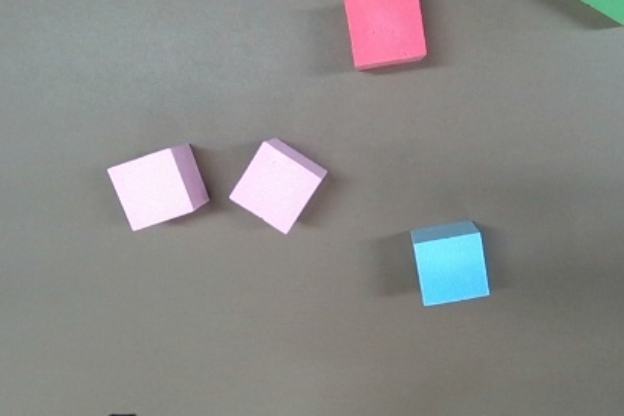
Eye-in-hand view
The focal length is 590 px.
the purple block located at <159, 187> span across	7 centimeters.
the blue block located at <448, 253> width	6 centimeters.
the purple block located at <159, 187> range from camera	52 centimeters.
